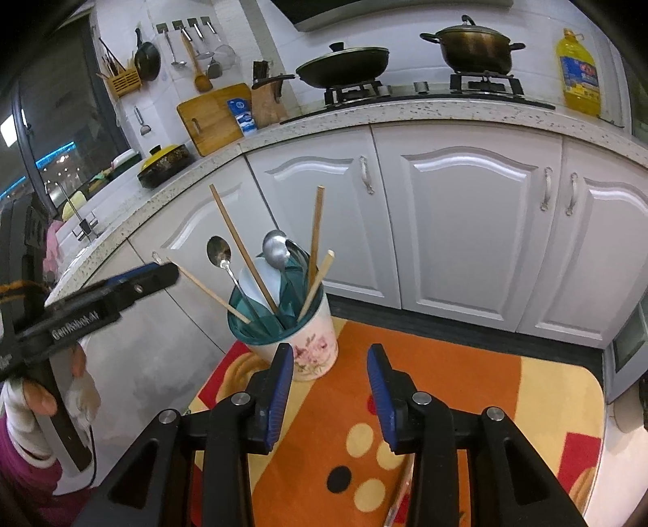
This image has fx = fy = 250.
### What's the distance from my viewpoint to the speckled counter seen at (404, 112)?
about 400 mm

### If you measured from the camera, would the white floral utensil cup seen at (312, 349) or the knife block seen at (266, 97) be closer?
the white floral utensil cup

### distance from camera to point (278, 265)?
about 303 mm

